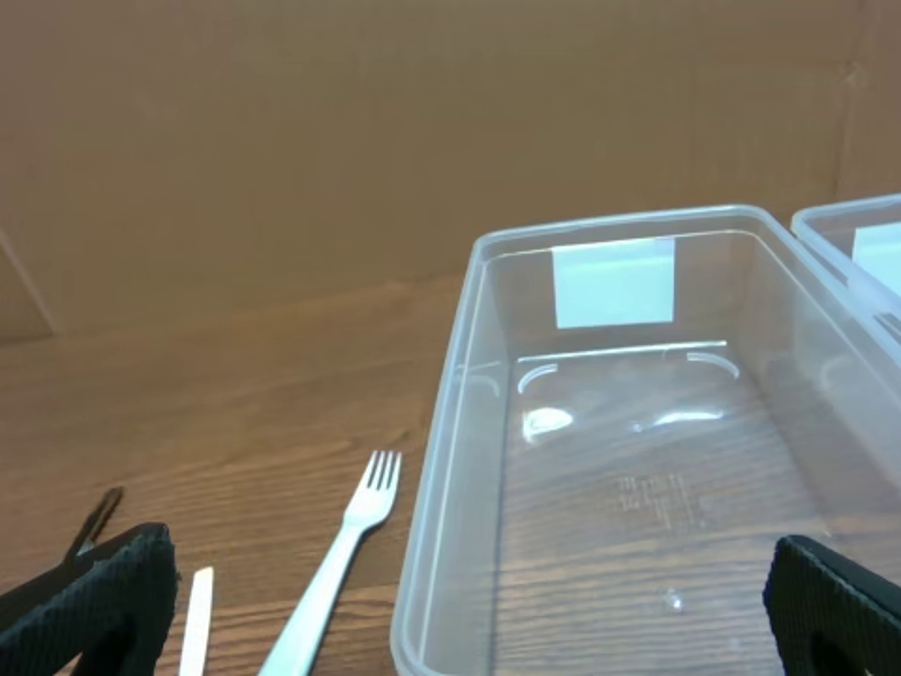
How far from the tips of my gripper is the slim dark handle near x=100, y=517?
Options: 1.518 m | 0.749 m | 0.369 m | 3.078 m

0.369 m

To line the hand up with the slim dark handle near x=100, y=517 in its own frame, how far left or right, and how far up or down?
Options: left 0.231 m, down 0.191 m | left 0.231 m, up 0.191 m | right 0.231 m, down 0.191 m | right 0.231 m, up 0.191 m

left 0.231 m, down 0.191 m

